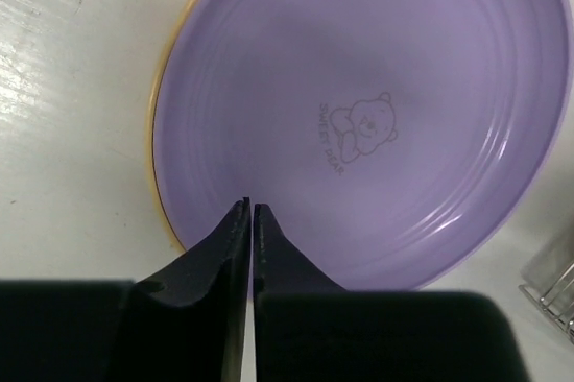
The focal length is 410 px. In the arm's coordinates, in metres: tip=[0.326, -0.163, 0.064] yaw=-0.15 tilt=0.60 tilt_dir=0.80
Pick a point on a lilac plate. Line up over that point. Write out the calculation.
Lilac plate: pixel (367, 74)
Where the gripper would land: (221, 166)
Offset right in the picture ≈ 0.072 m
Offset up in the picture ≈ 0.037 m
Picture right, in the arm's axes = (cos(yaw), sin(yaw)) = (cos(-0.15), sin(-0.15)) = (0.989, -0.149)
Picture up, in the arm's axes = (-sin(yaw), cos(yaw)) = (0.149, 0.989)
Move = offset right · picture right + offset up · picture up = 0.072 · (0.989, -0.149) + 0.037 · (0.149, 0.989) = (0.077, 0.026) m
Goal = tip + move = (0.326, -0.163) + (0.077, 0.026) = (0.403, -0.137) m
Length of the move = √(0.077² + 0.026²) = 0.081 m
Lined up already (within 0.02 m)? 0.081 ≥ 0.02, so no
